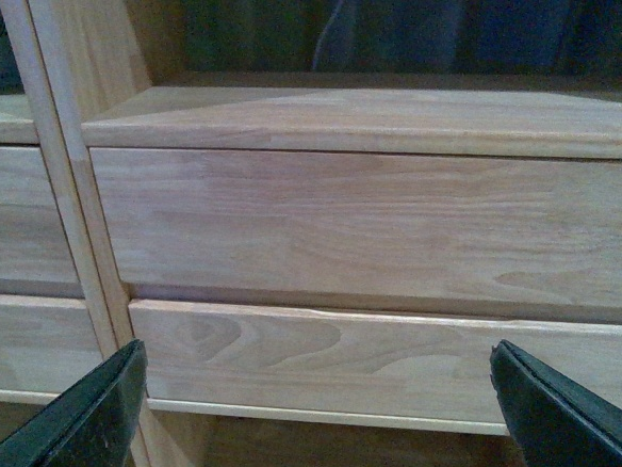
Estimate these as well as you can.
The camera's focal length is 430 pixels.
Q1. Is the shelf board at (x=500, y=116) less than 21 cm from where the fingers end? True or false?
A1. False

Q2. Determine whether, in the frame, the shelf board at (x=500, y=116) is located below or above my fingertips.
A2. Above

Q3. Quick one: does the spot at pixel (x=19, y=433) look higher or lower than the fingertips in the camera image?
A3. Lower

